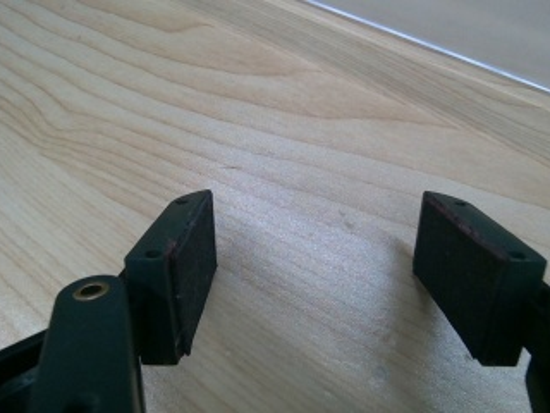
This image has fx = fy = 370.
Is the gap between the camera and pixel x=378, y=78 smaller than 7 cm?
No

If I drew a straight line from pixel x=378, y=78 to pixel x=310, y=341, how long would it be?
It comes to 10.1 cm.

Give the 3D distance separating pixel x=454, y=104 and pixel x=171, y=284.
My estimate is 12.1 cm.

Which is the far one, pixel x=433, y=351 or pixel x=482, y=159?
Pixel x=482, y=159 is more distant.

